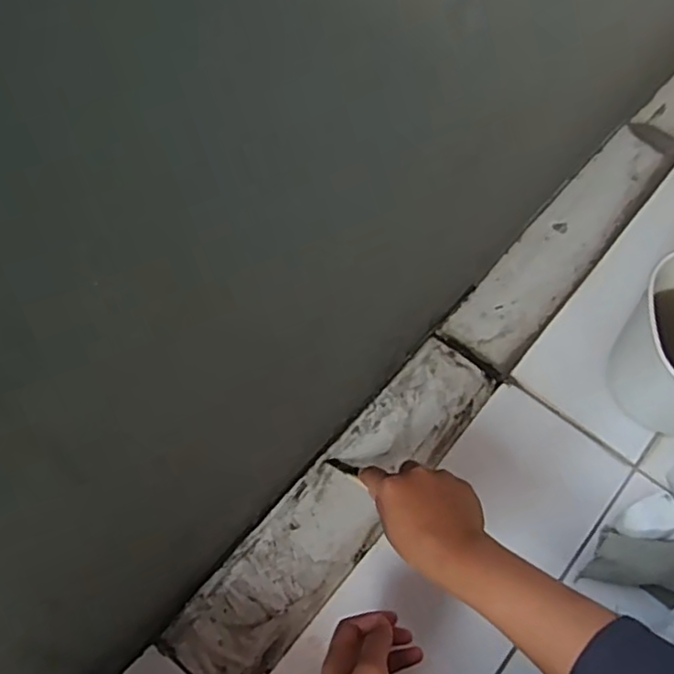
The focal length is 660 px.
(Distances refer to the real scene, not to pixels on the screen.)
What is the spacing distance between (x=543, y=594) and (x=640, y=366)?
0.325 metres

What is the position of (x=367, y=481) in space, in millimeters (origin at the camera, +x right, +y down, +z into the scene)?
(26, 124, 542)

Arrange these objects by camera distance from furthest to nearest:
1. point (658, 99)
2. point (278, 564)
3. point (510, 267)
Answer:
point (658, 99), point (510, 267), point (278, 564)

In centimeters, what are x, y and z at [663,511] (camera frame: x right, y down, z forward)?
(27.9, 15.1, 53.9)

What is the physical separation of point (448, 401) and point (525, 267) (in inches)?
7.28

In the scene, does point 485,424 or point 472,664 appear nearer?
point 472,664

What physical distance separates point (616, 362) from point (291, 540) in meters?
0.371

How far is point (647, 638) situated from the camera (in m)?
0.371

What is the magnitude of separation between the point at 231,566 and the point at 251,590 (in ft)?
0.093

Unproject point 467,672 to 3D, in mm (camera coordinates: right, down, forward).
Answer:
(109, 280, 512)

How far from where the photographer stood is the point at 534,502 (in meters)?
0.591

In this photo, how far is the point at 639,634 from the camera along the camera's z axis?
37.3 cm

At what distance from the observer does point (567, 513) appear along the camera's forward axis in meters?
0.580

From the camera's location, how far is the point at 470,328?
69.5 cm

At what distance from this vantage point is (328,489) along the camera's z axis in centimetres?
60.3

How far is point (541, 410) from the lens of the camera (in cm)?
63.1

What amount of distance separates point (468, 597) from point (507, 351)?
1.022 ft

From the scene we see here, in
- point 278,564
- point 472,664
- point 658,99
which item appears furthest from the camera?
point 658,99

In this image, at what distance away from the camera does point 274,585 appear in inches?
22.04

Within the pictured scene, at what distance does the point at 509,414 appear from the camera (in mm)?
628

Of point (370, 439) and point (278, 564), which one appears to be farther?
point (370, 439)

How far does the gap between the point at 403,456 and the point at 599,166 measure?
0.443 m
